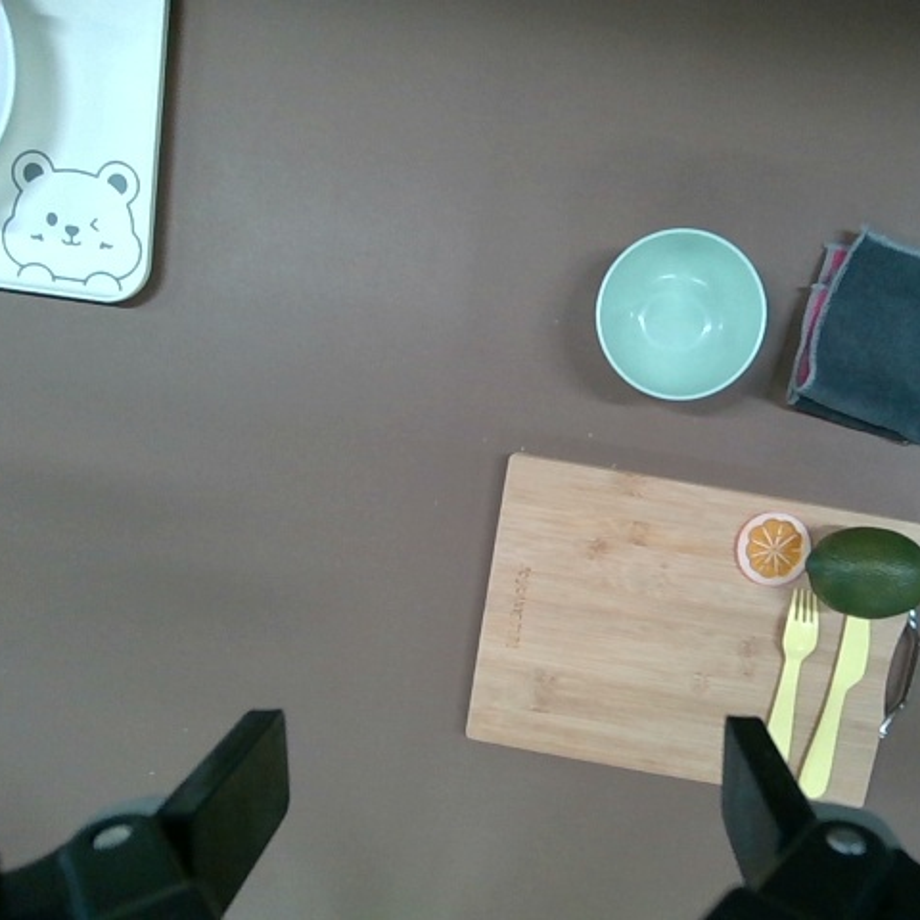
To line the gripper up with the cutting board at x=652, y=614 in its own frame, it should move 8.7 centimeters right and 10.7 centimeters down.
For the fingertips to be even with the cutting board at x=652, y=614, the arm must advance 41.0 centimeters.
